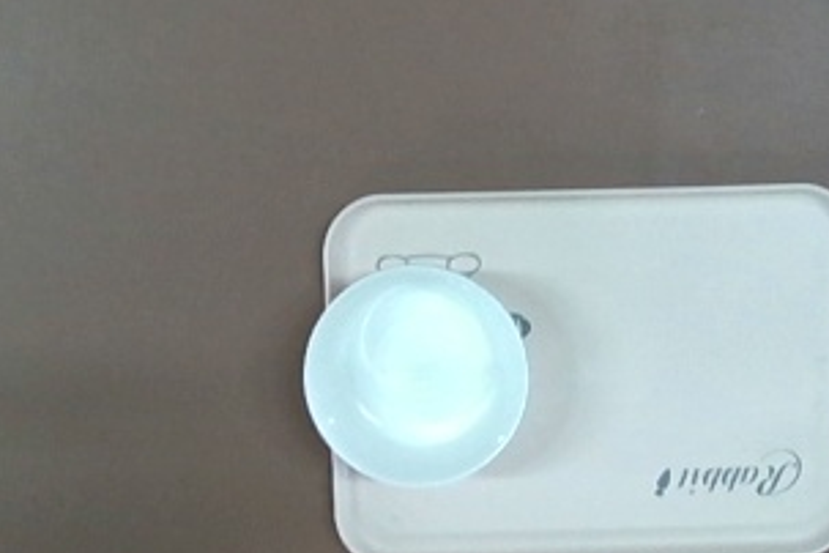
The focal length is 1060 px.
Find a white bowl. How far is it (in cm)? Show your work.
Position in the image: (414, 376)
Edges: (305, 376), (526, 376)
Size in the image = 526 - 305 = 221 px
Real size: about 12.0 cm
Depth = focal length * real size / size in the image = 1060 * 12.0 / 221 = 57.6 cm
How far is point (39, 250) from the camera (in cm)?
61.2
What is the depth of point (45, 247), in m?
0.612
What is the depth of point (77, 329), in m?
0.617
